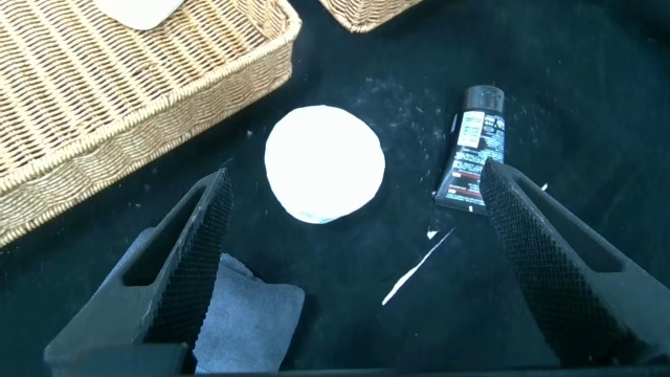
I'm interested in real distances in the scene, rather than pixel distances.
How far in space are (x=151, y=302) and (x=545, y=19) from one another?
588mm

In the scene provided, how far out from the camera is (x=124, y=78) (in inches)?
12.30

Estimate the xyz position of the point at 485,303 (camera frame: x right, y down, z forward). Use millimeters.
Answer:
(146, 107, 311)

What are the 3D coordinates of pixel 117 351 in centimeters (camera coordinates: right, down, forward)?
(-3.7, 2.9, 5.8)

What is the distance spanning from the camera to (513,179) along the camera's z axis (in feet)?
0.341

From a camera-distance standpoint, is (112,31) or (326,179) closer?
(326,179)

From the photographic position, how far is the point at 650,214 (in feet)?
1.260

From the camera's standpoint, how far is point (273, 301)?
9.47 inches

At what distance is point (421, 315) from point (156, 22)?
1.227ft

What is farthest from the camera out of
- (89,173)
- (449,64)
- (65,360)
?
(449,64)

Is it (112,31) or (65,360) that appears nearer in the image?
(65,360)

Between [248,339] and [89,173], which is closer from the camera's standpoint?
[248,339]

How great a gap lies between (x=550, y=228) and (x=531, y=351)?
0.946 feet

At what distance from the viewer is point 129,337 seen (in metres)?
0.061

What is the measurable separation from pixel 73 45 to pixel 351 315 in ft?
1.159

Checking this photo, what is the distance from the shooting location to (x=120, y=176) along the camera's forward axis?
286 mm

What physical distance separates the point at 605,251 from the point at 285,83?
32.1 centimetres

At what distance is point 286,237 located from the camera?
0.982 feet

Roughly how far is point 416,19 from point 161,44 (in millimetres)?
297

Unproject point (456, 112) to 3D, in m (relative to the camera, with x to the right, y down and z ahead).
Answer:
(0.146, -0.085, 0.383)

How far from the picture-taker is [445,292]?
0.308 meters

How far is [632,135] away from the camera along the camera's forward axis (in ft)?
1.392

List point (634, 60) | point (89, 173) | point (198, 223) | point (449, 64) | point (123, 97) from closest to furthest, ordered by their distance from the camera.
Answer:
point (198, 223)
point (89, 173)
point (123, 97)
point (449, 64)
point (634, 60)
